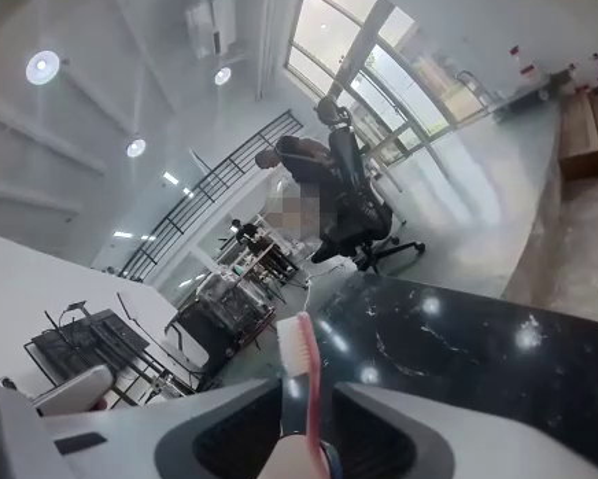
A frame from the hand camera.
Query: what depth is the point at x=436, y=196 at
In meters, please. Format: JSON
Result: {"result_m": 1.707}
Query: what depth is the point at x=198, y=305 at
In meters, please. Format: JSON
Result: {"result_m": 2.453}
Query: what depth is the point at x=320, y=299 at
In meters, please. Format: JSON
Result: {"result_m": 1.880}
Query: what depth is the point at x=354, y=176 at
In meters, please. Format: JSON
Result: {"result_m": 1.123}
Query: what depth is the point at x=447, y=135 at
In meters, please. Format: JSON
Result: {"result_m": 3.112}
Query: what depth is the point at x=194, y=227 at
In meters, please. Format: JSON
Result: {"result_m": 4.991}
